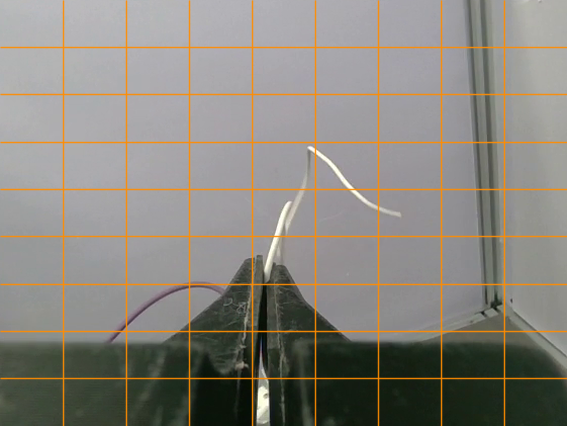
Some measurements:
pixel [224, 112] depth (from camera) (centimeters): 71.2
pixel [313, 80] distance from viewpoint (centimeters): 72.2
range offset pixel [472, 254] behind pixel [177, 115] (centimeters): 22.5
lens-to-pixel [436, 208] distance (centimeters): 86.4
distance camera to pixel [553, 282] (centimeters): 76.5
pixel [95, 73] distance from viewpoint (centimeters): 65.2
